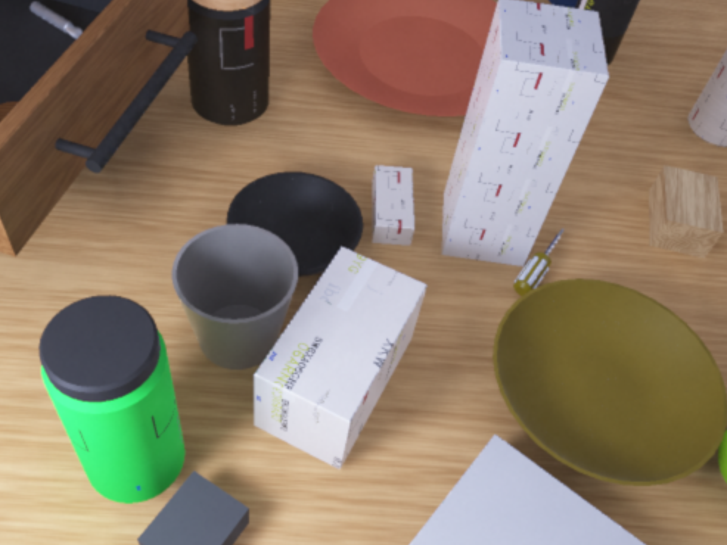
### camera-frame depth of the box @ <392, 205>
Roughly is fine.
Approx. 65 cm

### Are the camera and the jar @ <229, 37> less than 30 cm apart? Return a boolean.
False

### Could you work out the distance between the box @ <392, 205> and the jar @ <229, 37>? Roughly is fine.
Approx. 20 cm

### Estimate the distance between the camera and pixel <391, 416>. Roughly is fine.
Approx. 55 cm

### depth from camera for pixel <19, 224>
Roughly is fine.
Approx. 47 cm

